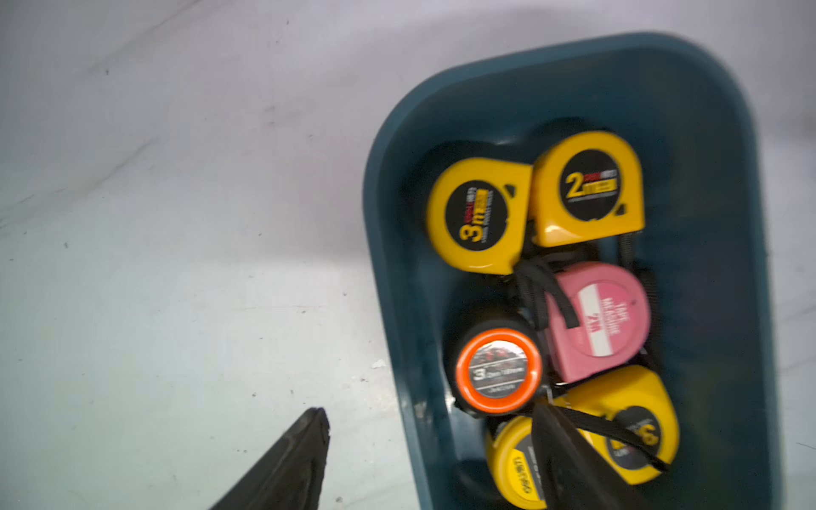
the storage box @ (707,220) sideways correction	right 14.0 cm
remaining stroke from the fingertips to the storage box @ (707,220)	6.7 cm
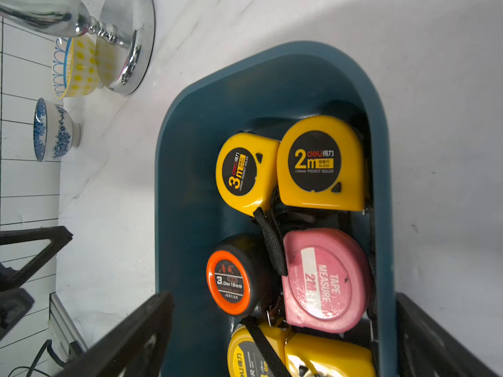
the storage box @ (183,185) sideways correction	left 7.9 cm
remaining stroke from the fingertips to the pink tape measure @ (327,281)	2.8 cm
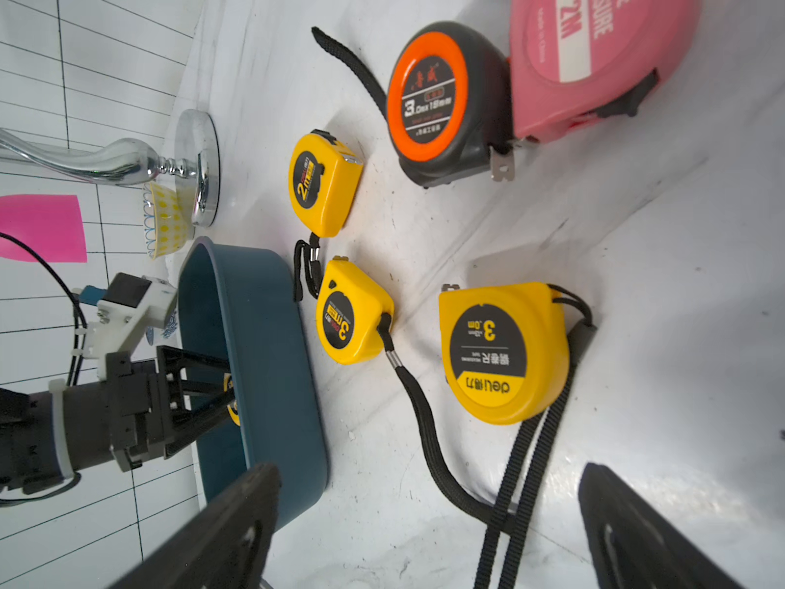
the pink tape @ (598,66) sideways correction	right 5.4 cm
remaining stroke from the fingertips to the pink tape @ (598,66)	6.4 cm
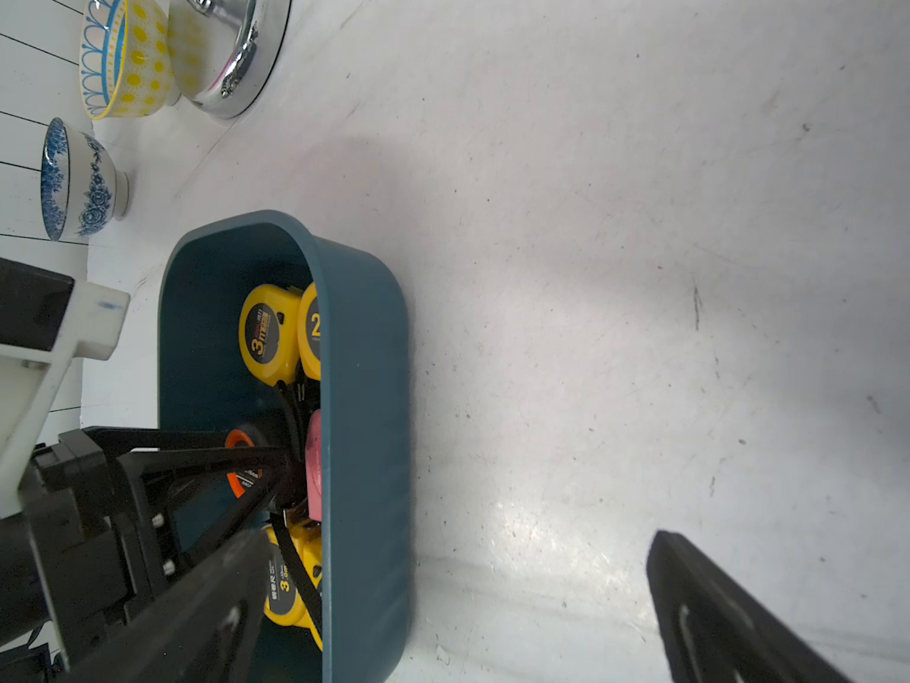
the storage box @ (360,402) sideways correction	left 4.5 cm
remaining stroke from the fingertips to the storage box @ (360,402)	8.2 cm
